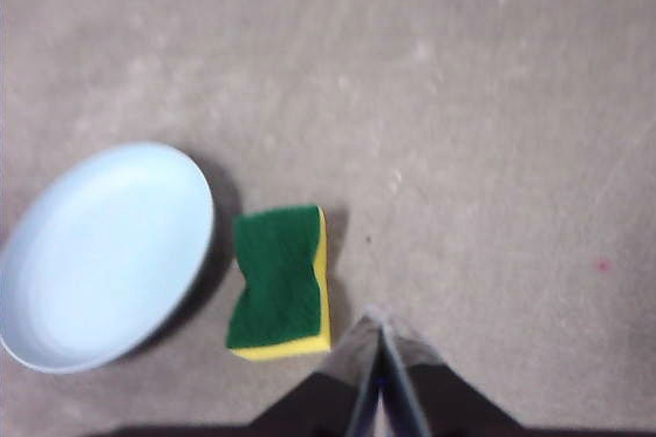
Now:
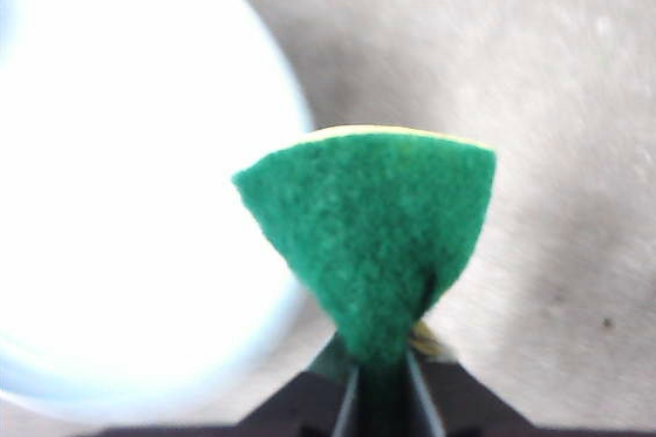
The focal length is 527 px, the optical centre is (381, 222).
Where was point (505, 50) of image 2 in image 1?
[289, 111]
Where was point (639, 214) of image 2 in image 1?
[376, 176]
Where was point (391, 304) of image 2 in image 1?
moved
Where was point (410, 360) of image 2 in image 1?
on the gripper
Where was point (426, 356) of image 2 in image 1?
on the gripper
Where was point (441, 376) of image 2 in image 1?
on the gripper
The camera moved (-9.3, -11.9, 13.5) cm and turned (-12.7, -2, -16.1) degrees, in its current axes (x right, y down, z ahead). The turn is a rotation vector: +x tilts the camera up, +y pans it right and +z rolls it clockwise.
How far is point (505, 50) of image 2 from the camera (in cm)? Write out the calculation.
Same point in image 1: (289, 111)
Lens distortion: small
With the camera's turn undone = (289, 111) rotated by (12.7, 2, 16.1) degrees = (355, -38)
Disparity in x = 355 − 505 = -150 px
Pixels from centre = 355 − 381 = -26 px
Depth = (focal length × move right − pixels from centre × move ahead) / disparity = (527 × (-9.3) − (-26) × 13.5) / (-150) = (-4901.1 − (-351)) / (-150) = -4550.1 / (-150) = 30.3 cm
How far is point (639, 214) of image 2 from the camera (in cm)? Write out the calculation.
Same point in image 1: (376, 176)
Lens distortion: small
With the camera's turn undone = (376, 176) rotated by (12.7, 2, 16.1) degrees = (425, 59)
Disparity in x = 425 − 639 = -214 px
Pixels from centre = 425 − 381 = 44 px
Depth = (focal length × move right − pixels from centre × move ahead) / disparity = (527 × (-9.3) − 44 × 13.5) / (-214) = (-4901.1 − 594) / (-214) = -5495.1 / (-214) = 25.7 cm
